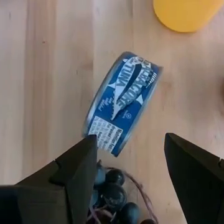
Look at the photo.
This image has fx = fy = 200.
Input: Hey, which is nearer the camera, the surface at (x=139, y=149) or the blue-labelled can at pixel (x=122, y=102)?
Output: Should be the blue-labelled can at pixel (x=122, y=102).
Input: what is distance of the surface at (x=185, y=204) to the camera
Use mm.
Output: Its depth is about 83mm.
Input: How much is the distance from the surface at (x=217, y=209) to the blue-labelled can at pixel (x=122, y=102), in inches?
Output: Close to 3.4in.
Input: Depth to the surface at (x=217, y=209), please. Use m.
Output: Depth: 0.062m.
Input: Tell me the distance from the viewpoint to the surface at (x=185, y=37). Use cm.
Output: It's 23.6cm away.
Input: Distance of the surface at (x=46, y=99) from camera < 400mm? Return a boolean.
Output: true
